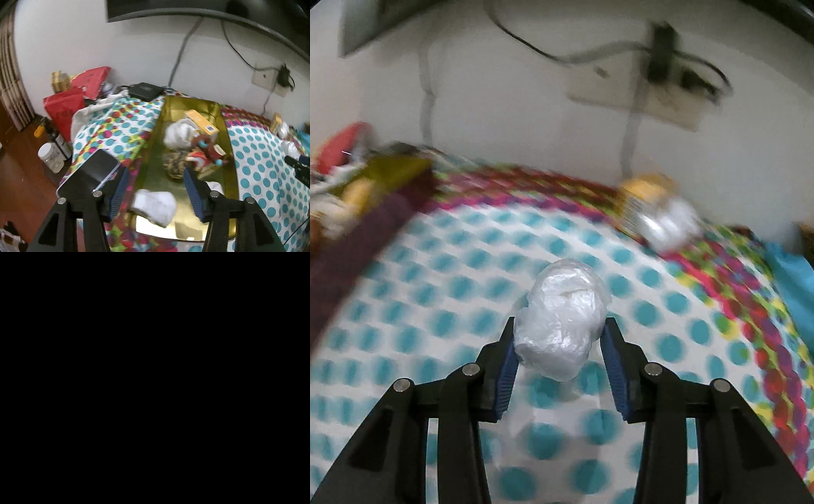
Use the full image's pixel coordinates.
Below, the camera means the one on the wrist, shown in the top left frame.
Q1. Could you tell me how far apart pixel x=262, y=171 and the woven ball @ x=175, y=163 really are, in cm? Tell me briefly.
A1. About 22.7 centimeters, straight-line.

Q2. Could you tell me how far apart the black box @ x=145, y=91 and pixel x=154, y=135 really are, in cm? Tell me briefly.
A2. About 24.4 centimeters, straight-line.

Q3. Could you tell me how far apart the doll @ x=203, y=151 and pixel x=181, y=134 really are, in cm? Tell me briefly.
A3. About 4.9 centimeters, straight-line.

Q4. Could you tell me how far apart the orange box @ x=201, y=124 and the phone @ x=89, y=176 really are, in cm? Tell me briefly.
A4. About 24.8 centimeters, straight-line.

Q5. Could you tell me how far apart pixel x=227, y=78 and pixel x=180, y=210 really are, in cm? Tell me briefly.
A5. About 42.1 centimeters, straight-line.

